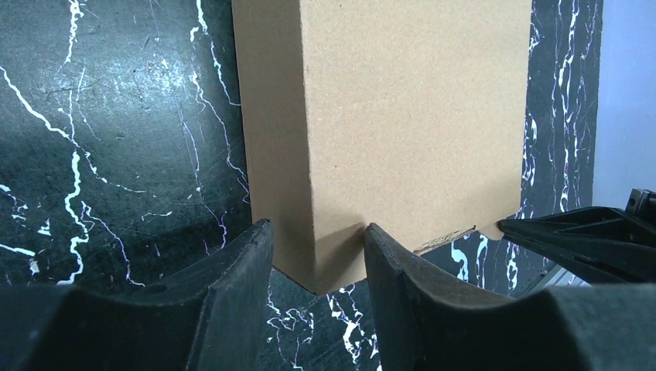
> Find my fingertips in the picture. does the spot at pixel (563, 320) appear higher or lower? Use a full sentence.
In the picture, the spot at pixel (563, 320) appears lower than the fingertips.
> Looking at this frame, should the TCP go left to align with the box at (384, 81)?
no
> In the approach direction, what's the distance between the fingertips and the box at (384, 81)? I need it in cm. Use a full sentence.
In the gripper's forward direction, the gap from the tips to the box at (384, 81) measures 4.6 centimeters.
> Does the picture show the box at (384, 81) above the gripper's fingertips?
Yes.
